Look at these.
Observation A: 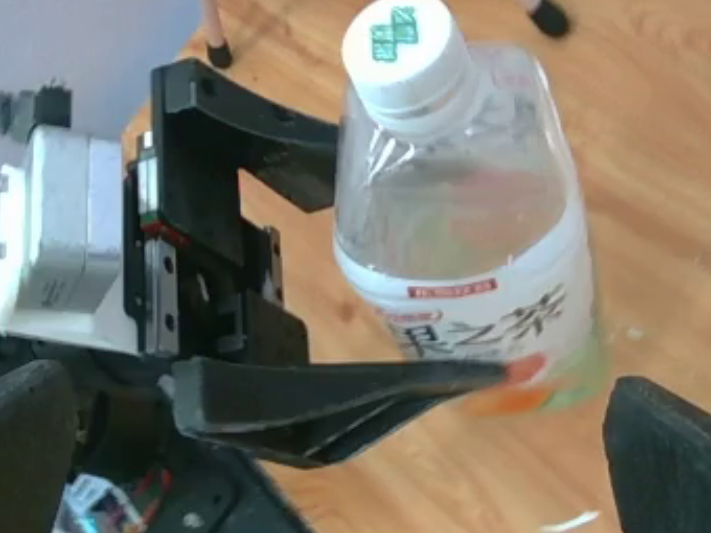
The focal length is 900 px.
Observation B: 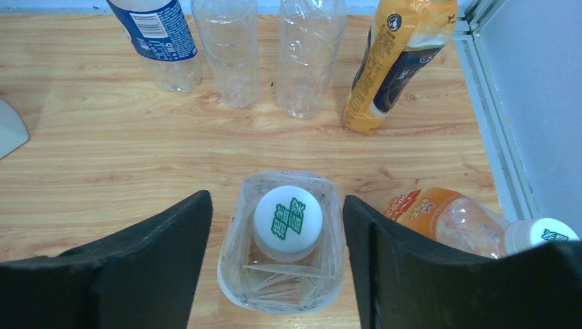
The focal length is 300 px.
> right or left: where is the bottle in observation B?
Left.
